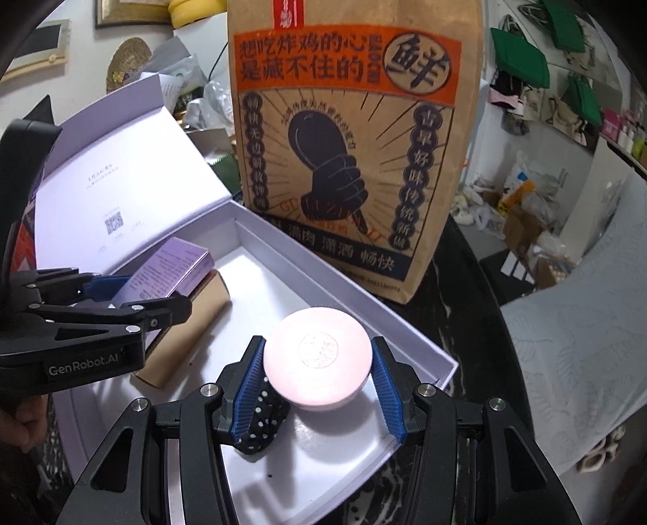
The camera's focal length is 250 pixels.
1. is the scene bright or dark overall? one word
Bright
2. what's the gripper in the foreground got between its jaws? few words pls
A round pale pink case
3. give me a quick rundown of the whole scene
Black grippers with blue pads are working over an open white and lilac box on a dark tabletop, with a few small items in the box. A brown paper bag with an orange label and Chinese text stands behind it. The background is a cluttered room with green bags hanging up on the right.
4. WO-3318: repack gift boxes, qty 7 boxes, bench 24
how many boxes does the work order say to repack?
The work order says to repack 7 boxes.
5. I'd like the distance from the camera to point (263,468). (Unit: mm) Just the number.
116
